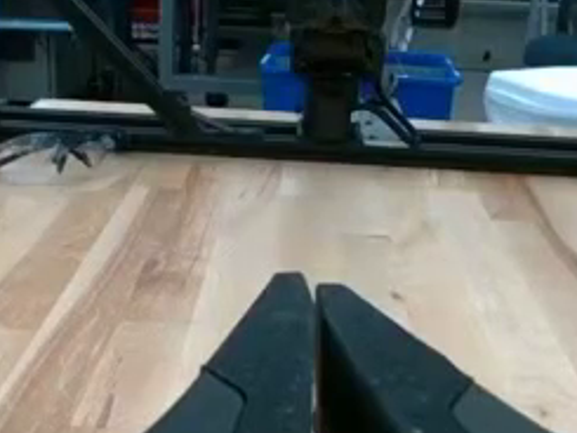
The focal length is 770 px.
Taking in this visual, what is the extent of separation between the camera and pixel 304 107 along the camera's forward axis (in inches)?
29.92

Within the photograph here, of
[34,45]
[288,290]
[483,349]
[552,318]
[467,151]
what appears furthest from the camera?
[34,45]

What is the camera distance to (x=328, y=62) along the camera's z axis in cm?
73.2

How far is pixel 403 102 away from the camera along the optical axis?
213.2 centimetres

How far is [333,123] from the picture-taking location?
757 mm

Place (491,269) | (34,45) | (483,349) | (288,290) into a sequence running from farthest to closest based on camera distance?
(34,45) > (491,269) > (483,349) > (288,290)

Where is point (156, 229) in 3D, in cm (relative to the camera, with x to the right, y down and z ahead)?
(-10.3, 1.0, 58.9)

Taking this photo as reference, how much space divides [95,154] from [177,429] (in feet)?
2.244

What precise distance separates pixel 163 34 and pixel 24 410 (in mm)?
2363

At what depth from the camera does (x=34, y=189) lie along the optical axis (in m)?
0.644

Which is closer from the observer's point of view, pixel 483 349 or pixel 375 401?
pixel 375 401

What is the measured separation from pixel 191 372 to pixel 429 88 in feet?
5.913

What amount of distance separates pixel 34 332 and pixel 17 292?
0.053 m

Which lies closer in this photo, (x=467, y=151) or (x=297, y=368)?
(x=297, y=368)

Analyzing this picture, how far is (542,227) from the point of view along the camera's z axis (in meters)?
0.637

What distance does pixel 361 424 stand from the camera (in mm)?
79

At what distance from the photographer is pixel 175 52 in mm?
2669

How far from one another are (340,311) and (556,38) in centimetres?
299.2

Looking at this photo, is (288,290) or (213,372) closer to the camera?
(213,372)

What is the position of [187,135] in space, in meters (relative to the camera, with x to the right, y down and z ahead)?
(-0.102, -0.082, 0.756)

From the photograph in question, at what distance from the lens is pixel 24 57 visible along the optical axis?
2661mm

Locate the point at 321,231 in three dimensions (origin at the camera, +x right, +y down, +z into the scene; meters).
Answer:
(0.024, 0.011, 0.603)

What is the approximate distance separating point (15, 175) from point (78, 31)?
0.509 ft
